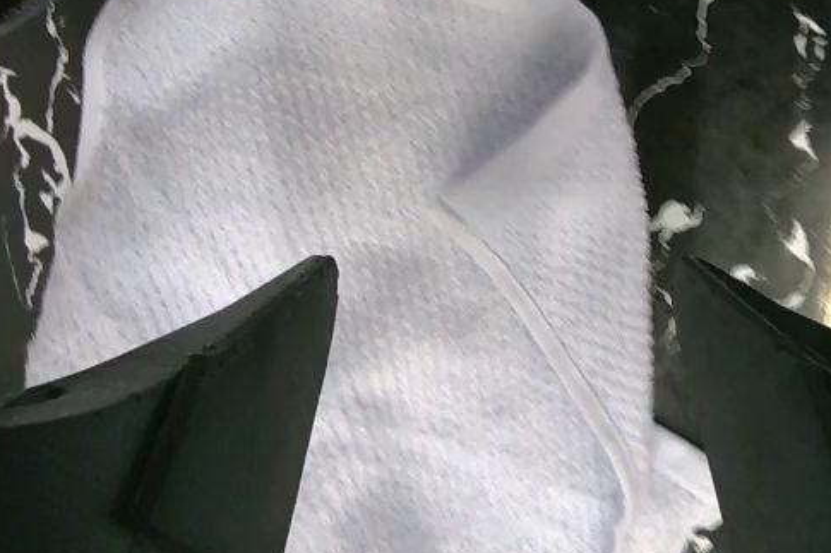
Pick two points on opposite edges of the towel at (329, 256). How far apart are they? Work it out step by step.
Real size: about 19.3 cm
Edges: (64, 206), (648, 317)
Size in the image = sqrt((648 - 64)^2 + (317 - 206)^2) = 594 px
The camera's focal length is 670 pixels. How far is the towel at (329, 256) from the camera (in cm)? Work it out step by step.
Distance = focal length * real size / size in the image = 670 * 19.3 / 594 = 21.8 cm
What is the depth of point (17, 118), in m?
0.220
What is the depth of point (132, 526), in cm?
7.1
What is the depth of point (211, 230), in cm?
21.1
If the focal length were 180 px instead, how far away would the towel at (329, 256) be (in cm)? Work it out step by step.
Distance = focal length * real size / size in the image = 180 * 19.3 / 594 = 5.8 cm
